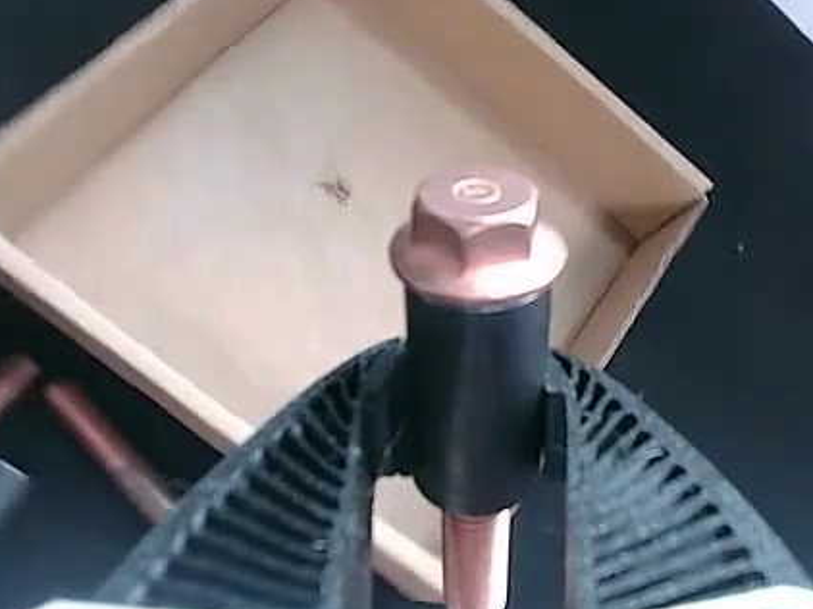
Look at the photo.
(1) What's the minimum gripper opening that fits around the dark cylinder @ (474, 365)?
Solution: 17 millimeters, roughly.
